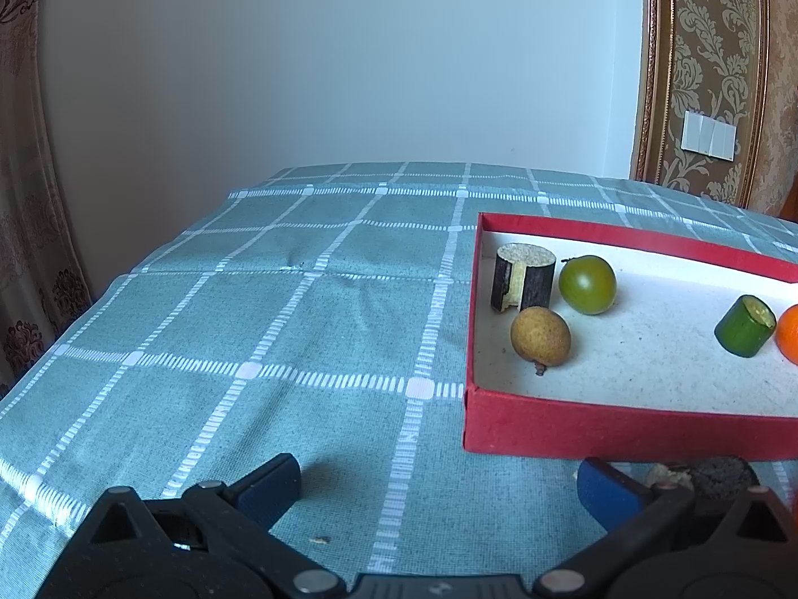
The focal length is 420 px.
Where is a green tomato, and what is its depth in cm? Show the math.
Pixel: (587, 285)
Edge pixels: (587, 255), (587, 315)
Size in the image = 315 - 255 = 60 px
Physical size: about 3.4 cm
Depth = focal length * physical size / size in the image = 420 * 3.4 / 60 = 23.8 cm
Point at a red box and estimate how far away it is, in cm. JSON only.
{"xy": [650, 432], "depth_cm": 13.8}
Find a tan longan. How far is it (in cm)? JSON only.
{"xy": [540, 337], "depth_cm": 18.5}
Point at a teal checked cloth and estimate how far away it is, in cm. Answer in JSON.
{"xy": [282, 316], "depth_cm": 23.7}
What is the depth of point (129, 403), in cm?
17.4
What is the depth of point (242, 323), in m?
0.230
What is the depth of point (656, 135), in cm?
67.6
